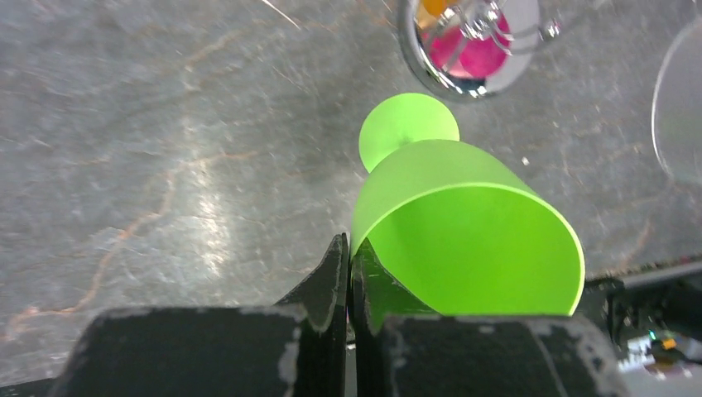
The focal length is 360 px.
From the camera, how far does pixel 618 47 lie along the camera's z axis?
40.6cm

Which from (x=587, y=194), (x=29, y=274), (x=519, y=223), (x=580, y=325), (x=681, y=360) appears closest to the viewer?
(x=580, y=325)

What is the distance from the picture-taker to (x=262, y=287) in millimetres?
346

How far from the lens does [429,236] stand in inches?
7.43

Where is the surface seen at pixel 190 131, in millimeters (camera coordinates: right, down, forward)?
(-145, -60, 311)

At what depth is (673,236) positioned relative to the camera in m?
0.47

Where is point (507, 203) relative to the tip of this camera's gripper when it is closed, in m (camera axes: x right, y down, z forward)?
(0.069, -0.017, 0.010)

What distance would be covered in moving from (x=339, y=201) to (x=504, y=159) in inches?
7.38

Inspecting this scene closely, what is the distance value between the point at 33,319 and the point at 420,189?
368 millimetres

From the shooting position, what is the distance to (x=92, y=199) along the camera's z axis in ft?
0.98

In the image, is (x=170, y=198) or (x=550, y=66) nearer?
(x=170, y=198)

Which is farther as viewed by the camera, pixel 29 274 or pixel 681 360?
pixel 681 360

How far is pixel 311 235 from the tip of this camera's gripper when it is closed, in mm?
206

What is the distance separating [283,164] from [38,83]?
0.20 metres

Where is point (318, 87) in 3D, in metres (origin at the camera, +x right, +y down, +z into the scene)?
(-0.036, -0.105, 0.332)

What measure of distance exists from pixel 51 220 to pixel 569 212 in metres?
0.52

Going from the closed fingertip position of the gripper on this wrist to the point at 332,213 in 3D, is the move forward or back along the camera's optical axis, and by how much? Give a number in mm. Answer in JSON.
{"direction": "forward", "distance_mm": 203}

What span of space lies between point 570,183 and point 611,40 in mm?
167

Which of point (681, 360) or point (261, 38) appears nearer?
point (261, 38)

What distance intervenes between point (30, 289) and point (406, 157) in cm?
34.5

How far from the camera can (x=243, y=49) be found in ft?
1.02

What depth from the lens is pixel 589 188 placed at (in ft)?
1.39

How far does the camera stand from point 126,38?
290 mm

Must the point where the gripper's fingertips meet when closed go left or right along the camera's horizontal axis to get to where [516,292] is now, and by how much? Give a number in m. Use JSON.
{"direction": "right", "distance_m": 0.067}

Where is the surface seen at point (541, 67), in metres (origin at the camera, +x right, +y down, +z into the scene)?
(0.201, -0.144, 0.386)

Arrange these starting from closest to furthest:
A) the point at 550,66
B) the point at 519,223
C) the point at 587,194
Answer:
the point at 519,223, the point at 550,66, the point at 587,194

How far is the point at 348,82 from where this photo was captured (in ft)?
1.11
